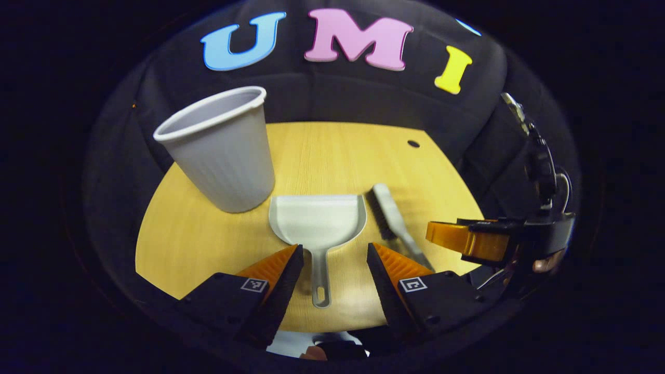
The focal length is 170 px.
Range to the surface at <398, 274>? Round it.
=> The camera is 9 cm from the surface at <398, 274>.
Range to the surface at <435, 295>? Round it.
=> The camera is 6 cm from the surface at <435, 295>.
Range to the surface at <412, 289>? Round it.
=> The camera is 7 cm from the surface at <412, 289>.
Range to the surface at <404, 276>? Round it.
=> The camera is 9 cm from the surface at <404, 276>.
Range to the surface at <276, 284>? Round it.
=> The camera is 8 cm from the surface at <276, 284>.
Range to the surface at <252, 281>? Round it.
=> The camera is 8 cm from the surface at <252, 281>.
